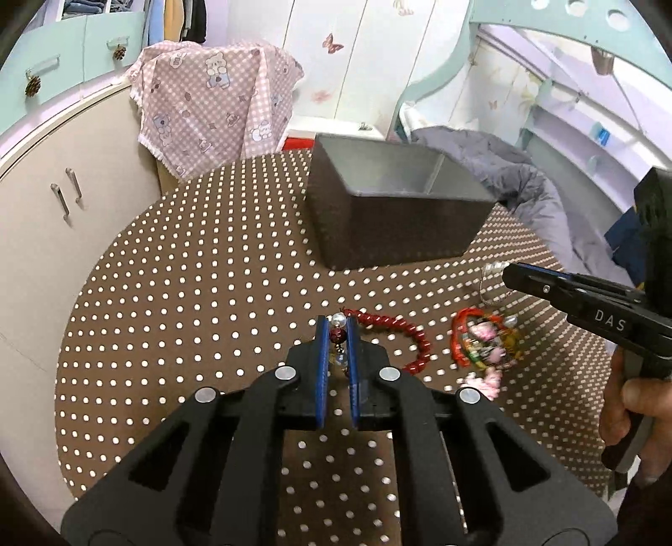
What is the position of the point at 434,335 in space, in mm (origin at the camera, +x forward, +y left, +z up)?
(164, -66, -52)

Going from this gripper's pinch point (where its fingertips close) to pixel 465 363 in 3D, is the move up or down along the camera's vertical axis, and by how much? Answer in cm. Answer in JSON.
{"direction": "down", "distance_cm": 3.5}

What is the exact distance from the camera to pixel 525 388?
5.53 inches

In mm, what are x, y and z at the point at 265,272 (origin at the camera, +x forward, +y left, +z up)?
(175, 50, -9)

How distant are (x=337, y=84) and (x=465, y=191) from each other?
144.4 centimetres

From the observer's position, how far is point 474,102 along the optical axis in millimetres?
1372

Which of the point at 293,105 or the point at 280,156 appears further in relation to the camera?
the point at 293,105

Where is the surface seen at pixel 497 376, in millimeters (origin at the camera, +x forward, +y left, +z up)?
(142, -111, -81)

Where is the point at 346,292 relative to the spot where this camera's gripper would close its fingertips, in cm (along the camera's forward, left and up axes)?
(4.6, -0.6, 1.3)

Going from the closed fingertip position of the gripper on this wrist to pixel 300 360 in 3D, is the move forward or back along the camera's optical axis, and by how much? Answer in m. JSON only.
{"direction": "back", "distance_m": 0.043}

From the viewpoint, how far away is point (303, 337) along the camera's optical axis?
0.480ft

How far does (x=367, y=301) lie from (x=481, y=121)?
1.950 m

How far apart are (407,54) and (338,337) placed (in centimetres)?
168.4

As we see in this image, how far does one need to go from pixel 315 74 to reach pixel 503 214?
54.93 inches

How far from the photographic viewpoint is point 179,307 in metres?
0.140

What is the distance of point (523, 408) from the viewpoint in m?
0.128

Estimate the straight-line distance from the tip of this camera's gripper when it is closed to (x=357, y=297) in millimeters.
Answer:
49

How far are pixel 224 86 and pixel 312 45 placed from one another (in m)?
0.809

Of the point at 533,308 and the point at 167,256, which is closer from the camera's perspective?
the point at 167,256

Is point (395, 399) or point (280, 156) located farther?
point (280, 156)

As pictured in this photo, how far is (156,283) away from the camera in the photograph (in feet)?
0.477

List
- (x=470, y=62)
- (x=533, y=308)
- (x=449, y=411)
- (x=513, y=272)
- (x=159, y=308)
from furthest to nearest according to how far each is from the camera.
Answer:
(x=470, y=62)
(x=533, y=308)
(x=513, y=272)
(x=159, y=308)
(x=449, y=411)

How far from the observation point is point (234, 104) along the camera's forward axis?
687mm

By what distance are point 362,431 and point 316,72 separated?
1.611m

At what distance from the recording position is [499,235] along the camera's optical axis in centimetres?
27.9

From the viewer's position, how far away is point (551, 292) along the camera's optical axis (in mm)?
123

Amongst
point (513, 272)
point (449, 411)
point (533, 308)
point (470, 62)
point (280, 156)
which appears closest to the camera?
point (449, 411)
